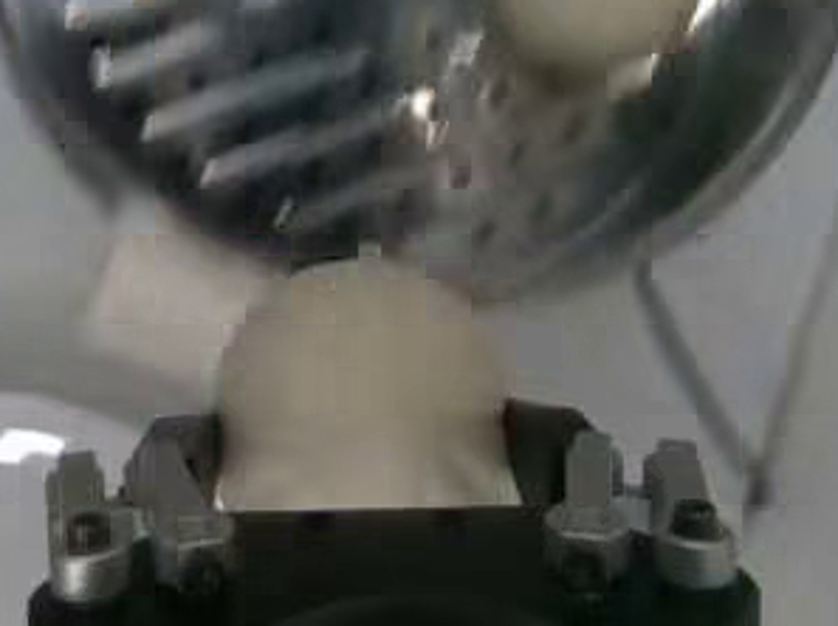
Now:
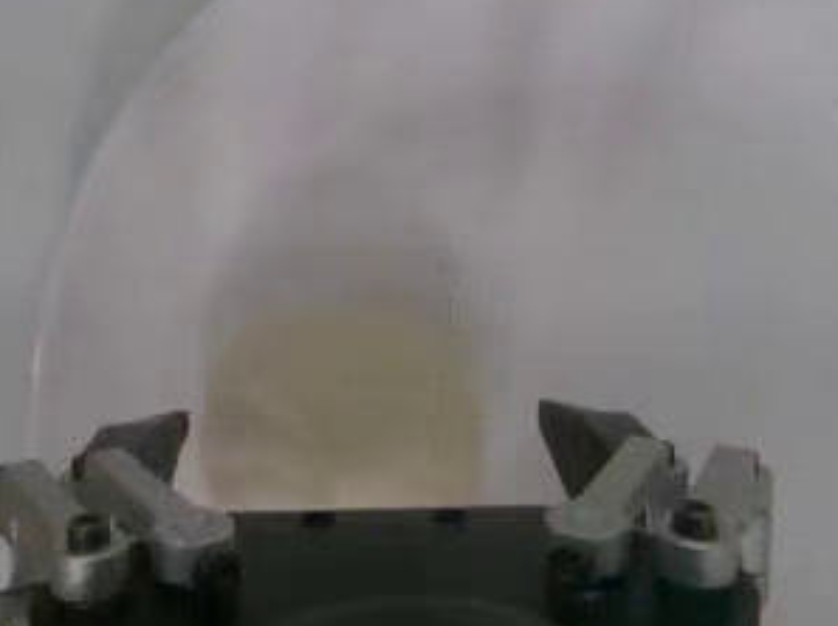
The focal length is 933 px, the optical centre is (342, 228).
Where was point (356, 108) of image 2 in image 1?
out of view
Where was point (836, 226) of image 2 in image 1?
out of view
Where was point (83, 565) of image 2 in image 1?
on the gripper
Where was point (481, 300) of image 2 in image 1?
out of view
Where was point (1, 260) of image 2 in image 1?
out of view
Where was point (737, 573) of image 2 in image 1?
on the gripper
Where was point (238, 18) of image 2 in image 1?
out of view
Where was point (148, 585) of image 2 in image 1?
on the gripper
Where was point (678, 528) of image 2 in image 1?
on the gripper
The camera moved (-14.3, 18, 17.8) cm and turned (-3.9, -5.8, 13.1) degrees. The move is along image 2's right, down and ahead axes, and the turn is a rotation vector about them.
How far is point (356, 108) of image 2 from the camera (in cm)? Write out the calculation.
Same point in image 1: out of view, so can't triangulate
Estimated depth ≈ 27.6 cm
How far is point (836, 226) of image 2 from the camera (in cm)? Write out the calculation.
Same point in image 1: out of view, so can't triangulate
Estimated depth ≈ 28.7 cm
